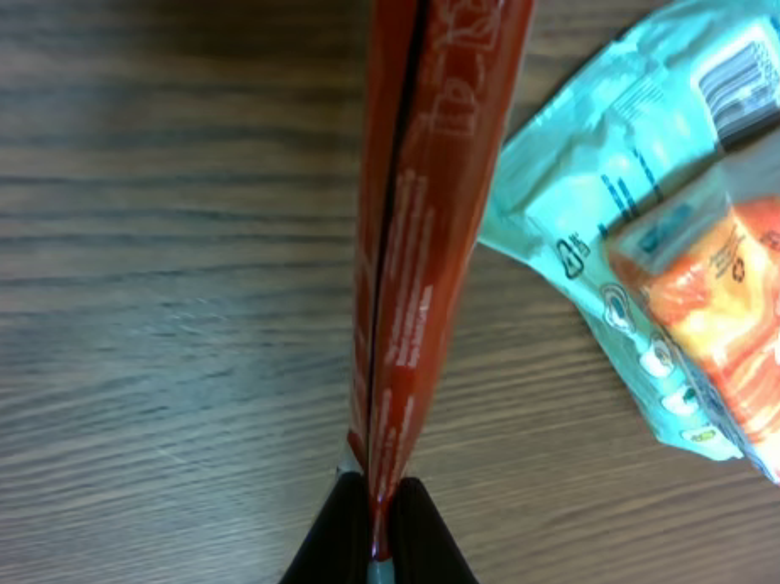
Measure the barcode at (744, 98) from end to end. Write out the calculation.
Physical size ≈ 1.6 cm
Edges: (724, 61), (760, 128)
Size in pixels = sqrt((760 - 724)^2 + (128 - 61)^2) = 76 px
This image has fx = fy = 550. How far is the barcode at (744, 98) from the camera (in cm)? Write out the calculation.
Distance from the camera = focal length * physical size / size in pixels = 550 * 1.6 / 76 = 11.6 cm
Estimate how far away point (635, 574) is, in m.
0.252
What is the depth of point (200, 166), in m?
0.110
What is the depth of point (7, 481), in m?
0.138
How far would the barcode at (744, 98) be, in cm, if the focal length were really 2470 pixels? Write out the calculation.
Distance from the camera = focal length * physical size / size in pixels = 2470 * 1.6 / 76 = 52.0 cm
